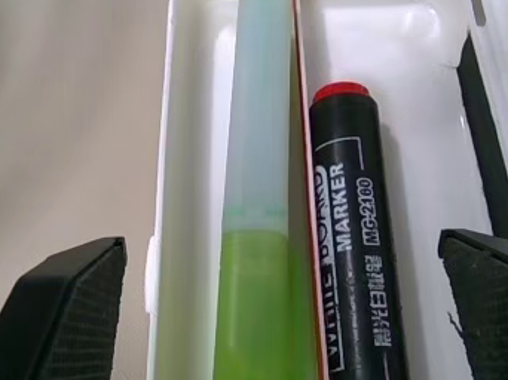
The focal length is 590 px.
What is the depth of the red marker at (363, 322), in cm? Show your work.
Real size ≈ 1.6 cm
Edges: (325, 326), (401, 319)
Apparent size = √((401 - 325)² + (326 - 319)²) = 76 px
Depth = focal length · real size / apparent size = 590 · 1.6 / 76 = 12.4 cm
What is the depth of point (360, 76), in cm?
16.9
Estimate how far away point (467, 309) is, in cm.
9.8
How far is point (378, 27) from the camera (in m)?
0.18
